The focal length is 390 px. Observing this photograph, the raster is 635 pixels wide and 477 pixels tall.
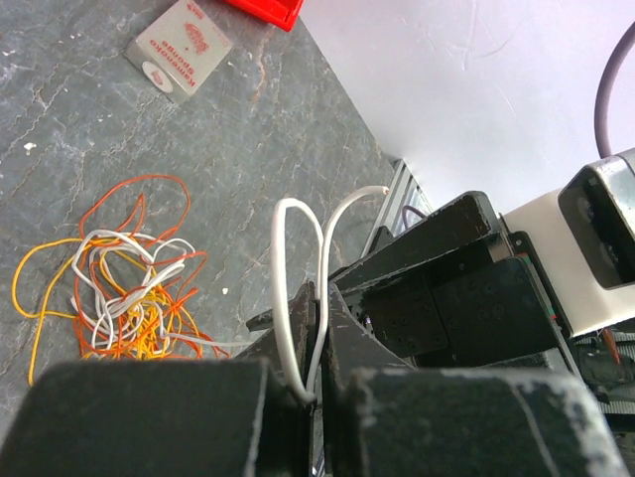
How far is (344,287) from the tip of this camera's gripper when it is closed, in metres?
0.036

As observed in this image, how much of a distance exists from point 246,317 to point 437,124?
0.534m

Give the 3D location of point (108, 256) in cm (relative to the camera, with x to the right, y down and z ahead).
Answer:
(-17.7, 1.4, 31.8)

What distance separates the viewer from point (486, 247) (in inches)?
6.85

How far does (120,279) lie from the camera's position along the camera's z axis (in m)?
0.320

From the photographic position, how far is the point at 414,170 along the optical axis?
82.3 cm

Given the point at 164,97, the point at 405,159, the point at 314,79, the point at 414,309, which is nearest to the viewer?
the point at 414,309

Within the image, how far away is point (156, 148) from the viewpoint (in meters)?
0.376

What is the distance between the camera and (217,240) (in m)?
0.406

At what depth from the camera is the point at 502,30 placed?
601 millimetres

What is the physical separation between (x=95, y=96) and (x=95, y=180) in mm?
79

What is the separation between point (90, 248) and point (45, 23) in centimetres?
19.6

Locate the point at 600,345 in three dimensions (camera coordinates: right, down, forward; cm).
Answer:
(235.8, 90.0, 327.6)

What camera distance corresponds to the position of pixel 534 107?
2.165 feet

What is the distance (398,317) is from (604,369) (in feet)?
13.238

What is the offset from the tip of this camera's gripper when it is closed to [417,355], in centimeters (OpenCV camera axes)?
(4.9, 3.8, 4.3)

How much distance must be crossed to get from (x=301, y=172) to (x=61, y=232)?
0.312 meters

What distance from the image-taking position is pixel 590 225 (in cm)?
15.1

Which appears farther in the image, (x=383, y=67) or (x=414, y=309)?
(x=383, y=67)

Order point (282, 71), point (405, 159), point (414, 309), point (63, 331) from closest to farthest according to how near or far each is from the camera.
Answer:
point (414, 309), point (63, 331), point (282, 71), point (405, 159)

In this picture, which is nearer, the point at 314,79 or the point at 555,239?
the point at 555,239

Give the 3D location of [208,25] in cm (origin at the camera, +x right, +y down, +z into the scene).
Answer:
(-12.9, -24.0, 43.3)

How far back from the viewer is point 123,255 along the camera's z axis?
32.5 cm

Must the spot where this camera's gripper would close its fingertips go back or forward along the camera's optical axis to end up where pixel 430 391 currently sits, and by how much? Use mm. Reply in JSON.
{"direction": "back", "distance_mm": 117}

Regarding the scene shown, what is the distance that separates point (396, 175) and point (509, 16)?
1.034 feet

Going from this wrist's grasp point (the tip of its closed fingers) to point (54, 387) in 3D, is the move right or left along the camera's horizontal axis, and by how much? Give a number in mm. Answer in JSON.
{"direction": "left", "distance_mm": 20}
